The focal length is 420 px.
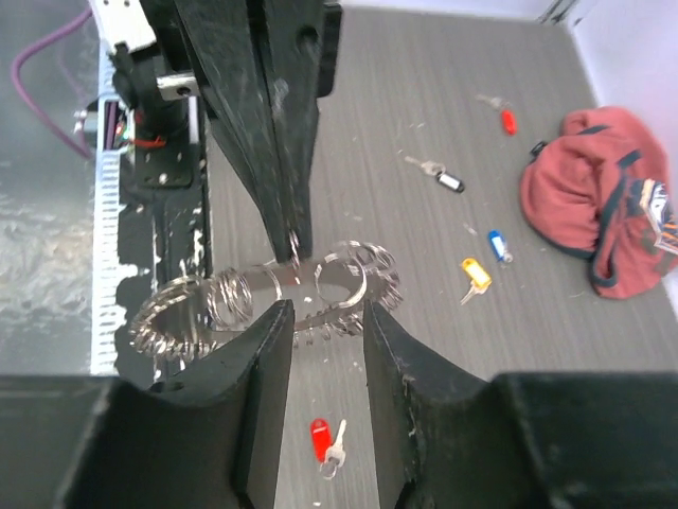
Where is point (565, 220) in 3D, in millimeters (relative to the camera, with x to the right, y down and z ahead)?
(344, -58, 614)

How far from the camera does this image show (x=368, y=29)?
0.710 meters

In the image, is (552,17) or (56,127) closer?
(56,127)

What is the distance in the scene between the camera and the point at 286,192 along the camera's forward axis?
0.513ft

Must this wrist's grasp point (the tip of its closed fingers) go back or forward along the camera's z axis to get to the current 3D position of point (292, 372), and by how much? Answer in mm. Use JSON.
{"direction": "forward", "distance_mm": 354}

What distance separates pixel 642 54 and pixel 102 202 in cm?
88.4

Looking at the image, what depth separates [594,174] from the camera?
0.624m

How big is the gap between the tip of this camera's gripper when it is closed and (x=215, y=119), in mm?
101

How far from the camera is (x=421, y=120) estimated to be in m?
0.668

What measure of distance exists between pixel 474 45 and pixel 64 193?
2.322ft

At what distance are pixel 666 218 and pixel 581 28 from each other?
0.438m

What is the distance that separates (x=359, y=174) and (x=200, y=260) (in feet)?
0.842

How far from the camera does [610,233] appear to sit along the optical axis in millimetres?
619

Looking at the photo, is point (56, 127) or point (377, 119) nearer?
point (56, 127)

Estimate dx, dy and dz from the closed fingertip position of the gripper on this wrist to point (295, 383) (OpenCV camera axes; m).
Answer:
(-0.044, 0.131, 0.351)

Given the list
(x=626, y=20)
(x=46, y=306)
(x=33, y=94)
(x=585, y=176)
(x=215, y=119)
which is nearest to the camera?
(x=215, y=119)

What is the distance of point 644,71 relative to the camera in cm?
70.4

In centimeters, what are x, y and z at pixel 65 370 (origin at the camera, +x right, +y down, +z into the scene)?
(-29.3, 12.2, 45.1)

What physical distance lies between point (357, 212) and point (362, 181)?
5.1cm

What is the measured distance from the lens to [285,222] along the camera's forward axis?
16.2cm

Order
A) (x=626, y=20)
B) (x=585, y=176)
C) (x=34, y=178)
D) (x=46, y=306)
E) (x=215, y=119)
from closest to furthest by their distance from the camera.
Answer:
(x=215, y=119) → (x=46, y=306) → (x=34, y=178) → (x=585, y=176) → (x=626, y=20)

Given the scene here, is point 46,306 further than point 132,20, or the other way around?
point 46,306

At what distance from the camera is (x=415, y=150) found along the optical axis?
2.123ft

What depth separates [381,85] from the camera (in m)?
0.675

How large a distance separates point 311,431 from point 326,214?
27.9 cm

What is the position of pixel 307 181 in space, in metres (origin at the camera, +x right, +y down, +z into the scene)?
(-0.010, -0.029, 0.158)

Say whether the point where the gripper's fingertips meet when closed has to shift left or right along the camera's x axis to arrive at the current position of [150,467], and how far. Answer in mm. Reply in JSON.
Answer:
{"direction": "left", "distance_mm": 16}
